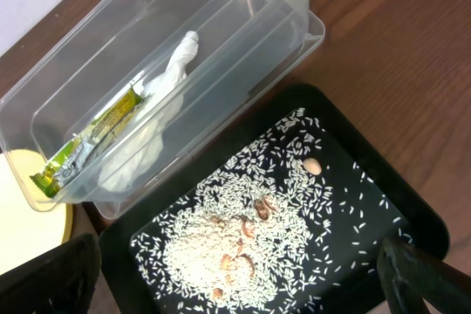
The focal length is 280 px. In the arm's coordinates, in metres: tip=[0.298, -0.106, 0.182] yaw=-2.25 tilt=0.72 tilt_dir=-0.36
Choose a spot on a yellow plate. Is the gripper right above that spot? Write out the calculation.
Yellow plate: at (8, 232)
Going straight down, the gripper lands at: (289, 238)
Error right in the image ≈ -0.352 m
Error up in the image ≈ 0.002 m
Image right, in the arm's axes = (cos(yaw), sin(yaw)) = (cos(-2.25), sin(-2.25)) = (-0.628, -0.778)
Image up, in the arm's axes = (-sin(yaw), cos(yaw)) = (0.778, -0.628)
Move = error right × image right + error up × image up = -0.352 × (-0.628, -0.778) + 0.002 × (0.778, -0.628) = (0.223, 0.273) m
New position = tip + move = (0.298, -0.106) + (0.223, 0.273) = (0.521, 0.167) m
Length of the move = √(0.223² + 0.273²) = 0.353 m
Lined up (within 0.02 m)? 0.353 ≥ 0.02, so no
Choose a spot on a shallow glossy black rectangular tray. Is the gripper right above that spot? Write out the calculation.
Shallow glossy black rectangular tray: at (353, 299)
Going straight down, the gripper lands at: (289, 238)
Error right in the image ≈ 0.054 m
Error up in the image ≈ -0.051 m
Image right, in the arm's axes = (cos(yaw), sin(yaw)) = (cos(-2.25), sin(-2.25)) = (-0.628, -0.778)
Image up, in the arm's axes = (-sin(yaw), cos(yaw)) = (0.778, -0.628)
Move = error right × image right + error up × image up = 0.054 × (-0.628, -0.778) + (-0.051) × (0.778, -0.628) = (-0.074, -0.010) m
New position = tip + move = (0.298, -0.106) + (-0.074, -0.010) = (0.224, -0.116) m
Length of the move = √((-0.074)² + (-0.010)²) = 0.075 m
Lined up (within 0.02 m)? 0.075 ≥ 0.02, so no
